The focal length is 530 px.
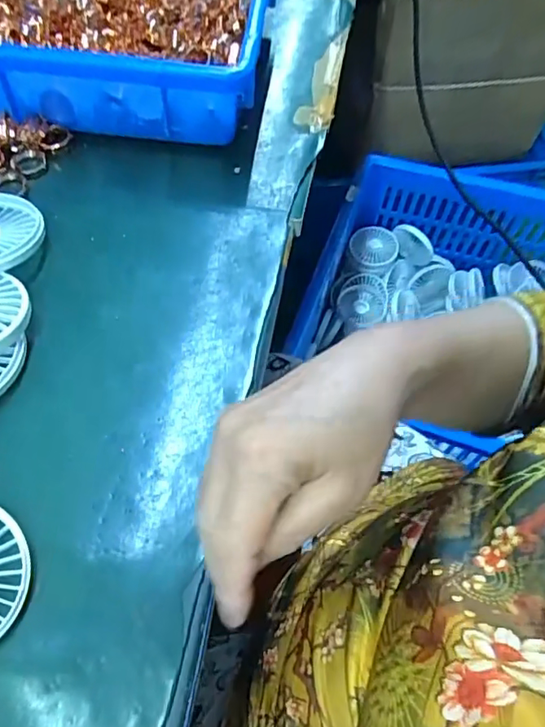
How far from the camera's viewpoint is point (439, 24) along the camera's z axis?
92.0cm

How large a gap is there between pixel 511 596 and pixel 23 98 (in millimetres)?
450

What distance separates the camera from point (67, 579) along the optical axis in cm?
25.8

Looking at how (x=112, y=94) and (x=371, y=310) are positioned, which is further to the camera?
(x=371, y=310)

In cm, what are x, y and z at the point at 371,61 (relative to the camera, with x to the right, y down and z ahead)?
(14.3, -45.9, 93.5)

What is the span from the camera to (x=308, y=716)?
27.4 cm

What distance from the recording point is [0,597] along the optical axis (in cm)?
24.5

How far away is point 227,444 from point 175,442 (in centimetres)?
9.9

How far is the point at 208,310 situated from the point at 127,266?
7.3cm

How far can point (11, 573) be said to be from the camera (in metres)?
0.253

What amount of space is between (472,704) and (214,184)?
372 millimetres

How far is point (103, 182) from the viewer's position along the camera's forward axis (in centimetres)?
41.7

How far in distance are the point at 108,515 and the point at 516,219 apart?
910 mm

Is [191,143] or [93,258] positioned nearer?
[93,258]

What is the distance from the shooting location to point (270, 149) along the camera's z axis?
0.439m

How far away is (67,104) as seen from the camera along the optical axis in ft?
1.351

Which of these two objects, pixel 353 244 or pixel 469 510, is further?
pixel 353 244

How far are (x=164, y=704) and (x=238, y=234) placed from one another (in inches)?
11.99

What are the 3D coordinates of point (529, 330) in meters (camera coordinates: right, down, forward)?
(0.144, -0.015, 0.331)

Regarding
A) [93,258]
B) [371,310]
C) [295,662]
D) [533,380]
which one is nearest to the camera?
[295,662]

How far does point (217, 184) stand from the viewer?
0.426 metres

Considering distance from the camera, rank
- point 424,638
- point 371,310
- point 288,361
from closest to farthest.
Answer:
1. point 424,638
2. point 288,361
3. point 371,310

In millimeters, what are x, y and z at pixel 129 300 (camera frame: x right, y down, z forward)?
(-101, -41, 365)
